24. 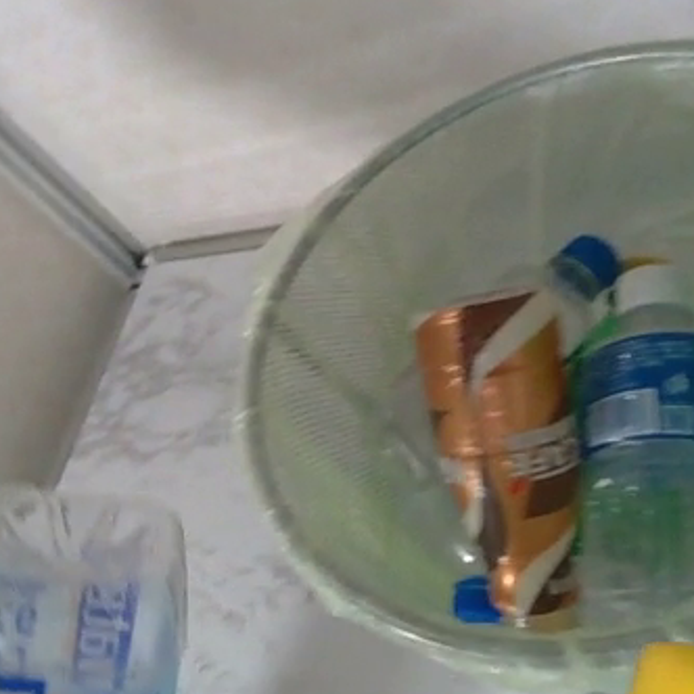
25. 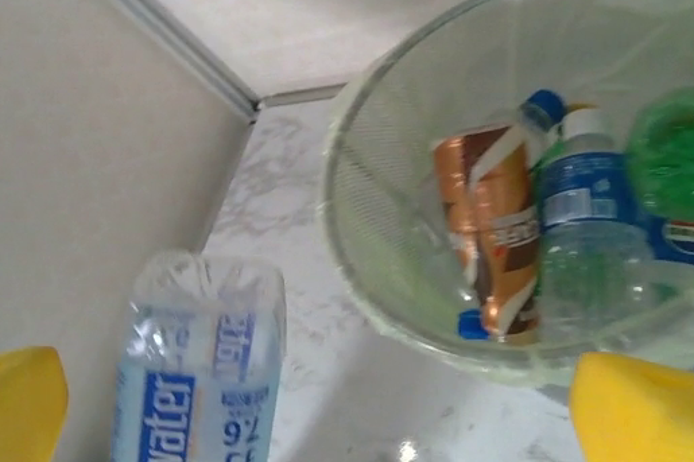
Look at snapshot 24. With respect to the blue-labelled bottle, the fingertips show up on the right side of the frame.
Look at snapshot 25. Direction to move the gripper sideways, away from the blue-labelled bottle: right.
